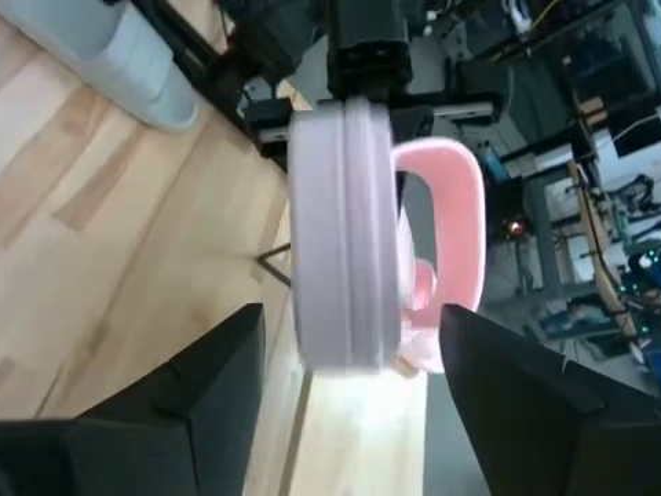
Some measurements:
> What's the length of the vector from the point at (164, 193) to the point at (522, 24)? Measure in feet. Format: JSON
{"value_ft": 14.8}
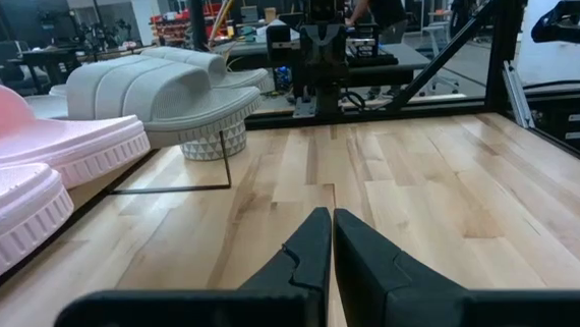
> What's the length of the vector from the point at (371, 251) to the slides at pixel (161, 84)? Measure in feet. Format: JSON
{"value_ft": 1.0}
